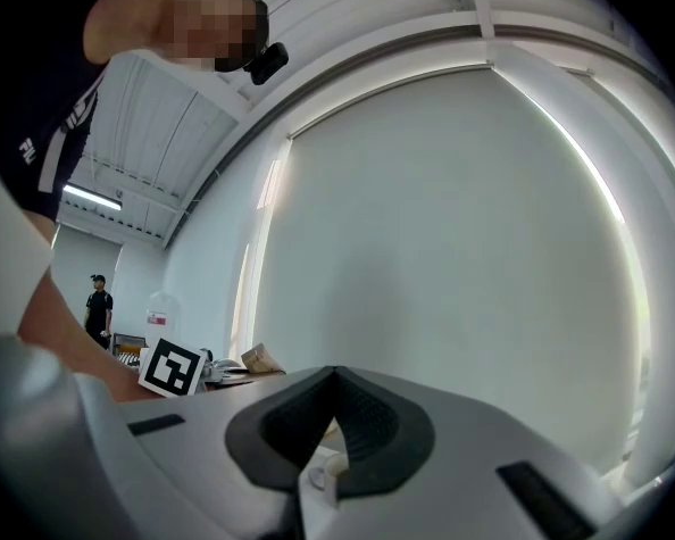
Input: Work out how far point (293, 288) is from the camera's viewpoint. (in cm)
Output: 69.7 centimeters.
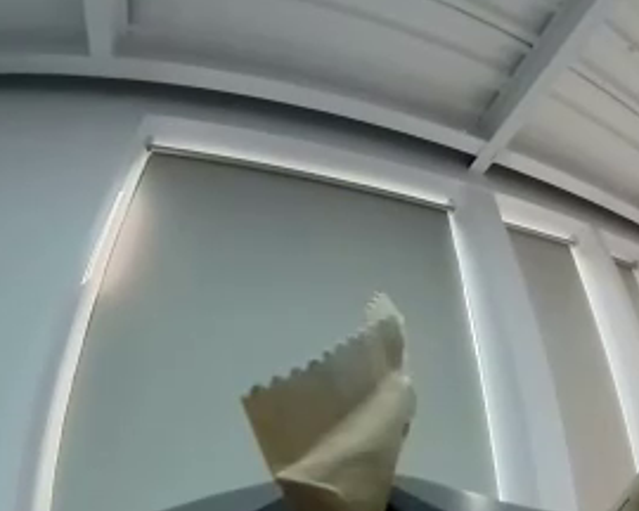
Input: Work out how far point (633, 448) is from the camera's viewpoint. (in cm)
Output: 143.1 centimeters.
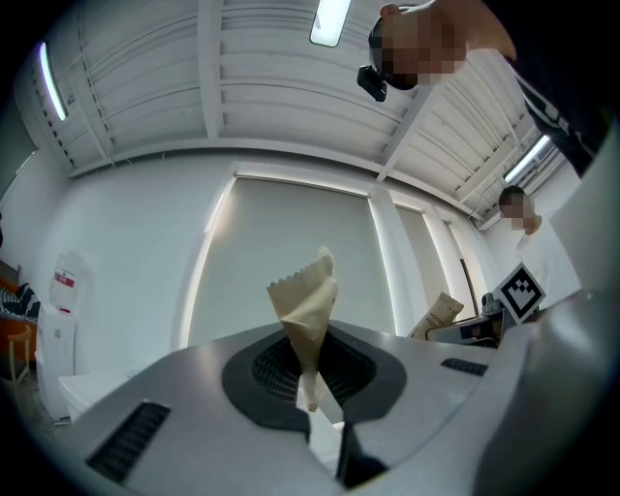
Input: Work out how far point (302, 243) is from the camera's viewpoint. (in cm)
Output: 125.4 centimeters.
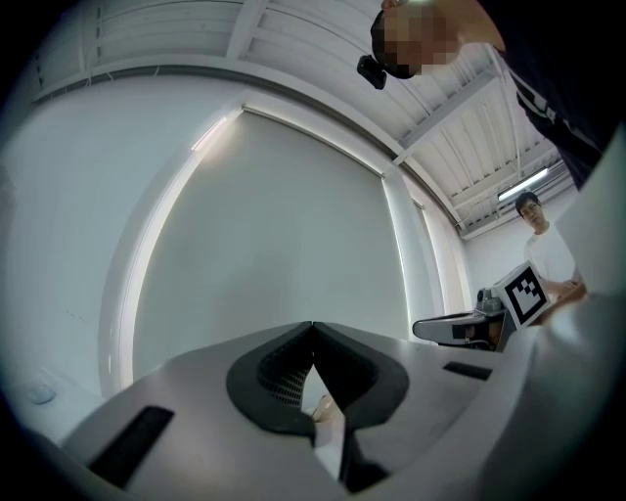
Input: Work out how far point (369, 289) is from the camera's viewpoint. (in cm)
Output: 87.5 centimeters.
